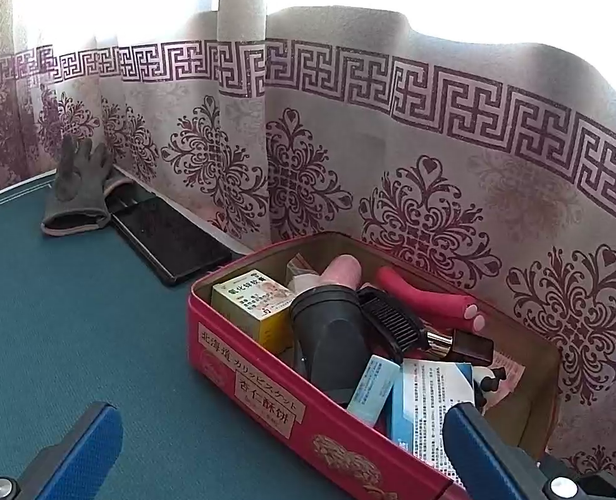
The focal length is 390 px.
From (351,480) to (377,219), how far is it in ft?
0.715

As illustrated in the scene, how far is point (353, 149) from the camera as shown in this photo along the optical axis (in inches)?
13.24

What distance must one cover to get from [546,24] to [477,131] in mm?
98

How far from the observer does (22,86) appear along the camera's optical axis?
478mm

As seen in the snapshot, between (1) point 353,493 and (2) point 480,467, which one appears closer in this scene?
(2) point 480,467

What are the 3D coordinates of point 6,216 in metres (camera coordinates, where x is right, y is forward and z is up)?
(-0.422, 0.428, 0.061)

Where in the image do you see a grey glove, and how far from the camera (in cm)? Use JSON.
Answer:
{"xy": [78, 193], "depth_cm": 43.9}

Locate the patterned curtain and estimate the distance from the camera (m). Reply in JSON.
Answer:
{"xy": [467, 177], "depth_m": 0.268}

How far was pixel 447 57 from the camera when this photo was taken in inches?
9.06

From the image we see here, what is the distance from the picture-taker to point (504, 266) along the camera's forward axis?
0.957 feet

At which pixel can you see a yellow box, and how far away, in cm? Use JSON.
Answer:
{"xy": [252, 300], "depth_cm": 26.7}

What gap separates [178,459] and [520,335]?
274 millimetres

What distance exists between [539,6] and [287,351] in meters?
0.316

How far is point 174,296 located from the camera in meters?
0.343

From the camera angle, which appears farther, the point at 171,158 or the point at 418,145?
the point at 171,158

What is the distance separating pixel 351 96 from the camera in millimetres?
316

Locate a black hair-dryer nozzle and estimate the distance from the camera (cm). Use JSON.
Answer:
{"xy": [331, 329], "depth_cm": 23.5}

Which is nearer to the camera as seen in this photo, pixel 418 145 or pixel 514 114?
pixel 514 114

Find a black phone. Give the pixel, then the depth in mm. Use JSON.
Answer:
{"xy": [169, 237], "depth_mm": 410}

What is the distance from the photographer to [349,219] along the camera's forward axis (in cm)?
37.7

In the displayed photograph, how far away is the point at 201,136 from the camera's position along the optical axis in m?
0.464

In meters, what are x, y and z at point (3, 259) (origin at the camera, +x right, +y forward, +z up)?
(-0.352, 0.352, -0.001)

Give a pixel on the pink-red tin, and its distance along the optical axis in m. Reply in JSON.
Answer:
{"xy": [321, 436], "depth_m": 0.194}
